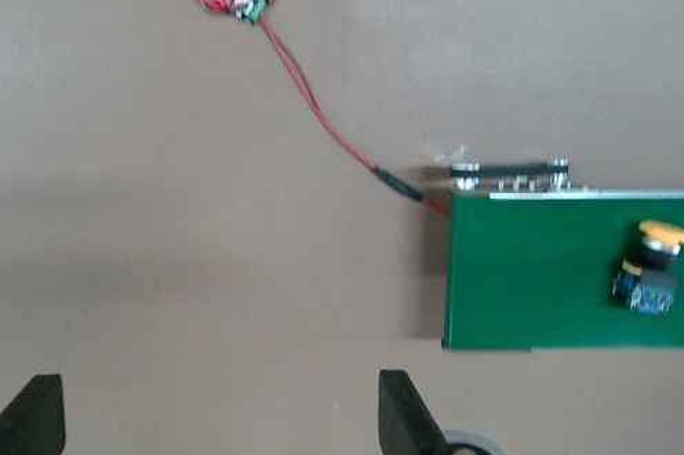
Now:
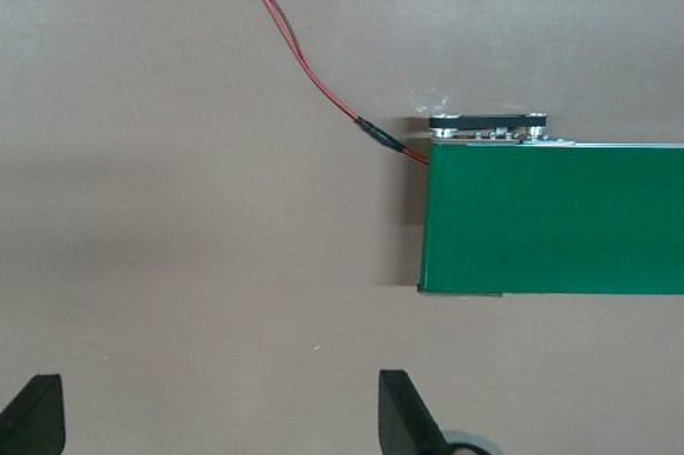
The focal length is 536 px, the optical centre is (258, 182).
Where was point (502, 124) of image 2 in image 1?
[524, 172]
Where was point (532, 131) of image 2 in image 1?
[556, 178]
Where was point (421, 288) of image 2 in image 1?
[445, 343]
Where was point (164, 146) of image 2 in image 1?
[176, 198]
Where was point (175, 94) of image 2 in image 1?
[187, 145]
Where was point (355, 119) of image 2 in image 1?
[371, 168]
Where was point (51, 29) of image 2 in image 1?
[61, 81]
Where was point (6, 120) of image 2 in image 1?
[12, 173]
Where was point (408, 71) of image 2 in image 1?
[425, 119]
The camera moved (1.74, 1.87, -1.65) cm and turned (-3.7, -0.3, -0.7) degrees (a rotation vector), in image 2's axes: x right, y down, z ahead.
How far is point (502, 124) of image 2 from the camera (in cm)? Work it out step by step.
Match in image 1: (524, 172)
Lens distortion: small
Corrected for the turn = (524, 172) rotated by (3.7, 0.3, 0.7) degrees = (529, 141)
Parallax in x = 529 - 502 = 27 px
Pixels from centre = 529 - 258 = 271 px
Depth = (focal length * move right - pixels from centre * move ahead) / parallax = (536 * 1.74 - 271 * (-1.65)) / 27 = (932.64 - (-447.15)) / 27 = 1379.79 / 27 = 51.1 cm
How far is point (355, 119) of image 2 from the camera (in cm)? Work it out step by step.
Match in image 1: (371, 168)
Lens distortion: small
Corrected for the turn = (371, 168) rotated by (3.7, 0.3, 0.7) degrees = (375, 135)
Parallax in x = 375 - 355 = 20 px
Pixels from centre = 375 - 258 = 117 px
Depth = (focal length * move right - pixels from centre * move ahead) / parallax = (536 * 1.74 - 117 * (-1.65)) / 20 = (932.64 - (-193.05)) / 20 = 1125.69 / 20 = 56.3 cm
